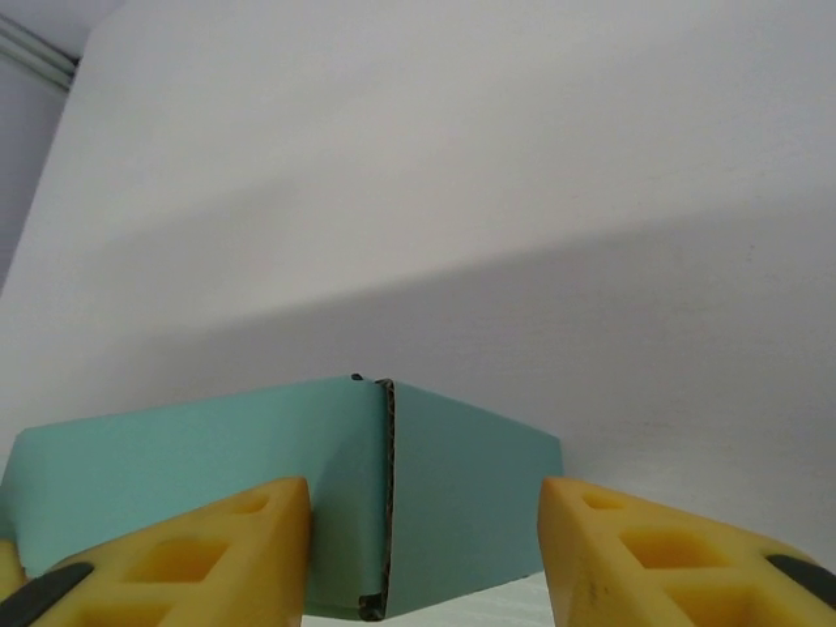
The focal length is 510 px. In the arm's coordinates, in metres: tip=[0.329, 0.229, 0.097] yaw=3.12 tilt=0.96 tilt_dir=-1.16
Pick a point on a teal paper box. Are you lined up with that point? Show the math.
Teal paper box: pixel (425, 480)
Spot straight below the gripper: (426, 506)
Error right in the image ≈ -0.001 m
Error up in the image ≈ 0.005 m
Image right, in the arm's axes = (cos(yaw), sin(yaw)) = (cos(3.12), sin(3.12)) = (-1.000, 0.022)
Image up, in the arm's axes = (-sin(yaw), cos(yaw)) = (-0.022, -1.000)
Move = error right · image right + error up · image up = -0.001 · (-1.000, 0.022) + 0.005 · (-0.022, -1.000) = (0.001, -0.005) m
Goal = tip + move = (0.329, 0.229) + (0.001, -0.005) = (0.330, 0.224) m
Length of the move = √(0.001² + (-0.005)²) = 0.005 m
Lined up (within 0.02 m)? 0.005 < 0.02, so yes
